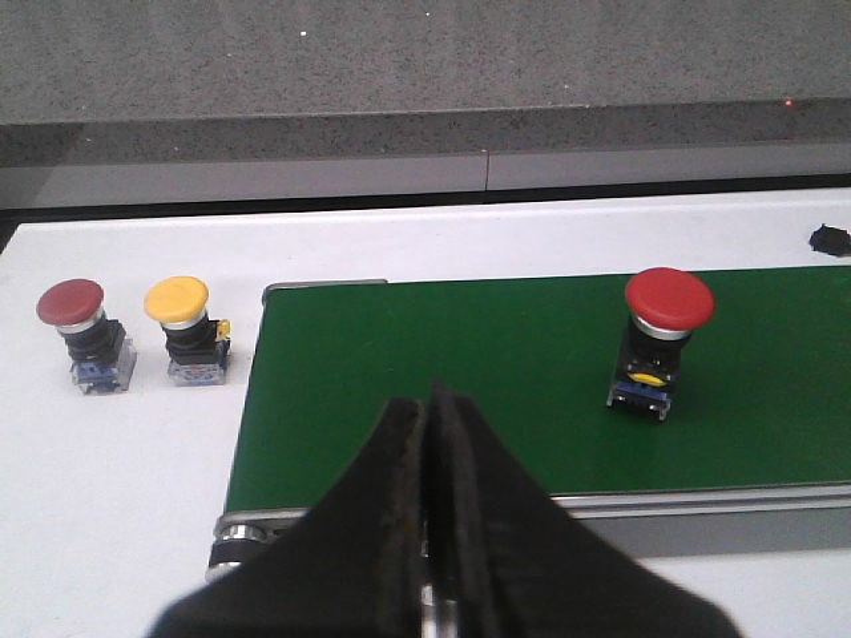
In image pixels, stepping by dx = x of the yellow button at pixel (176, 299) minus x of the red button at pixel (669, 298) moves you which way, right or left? left
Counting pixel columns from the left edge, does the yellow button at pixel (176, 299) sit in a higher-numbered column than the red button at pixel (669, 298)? no
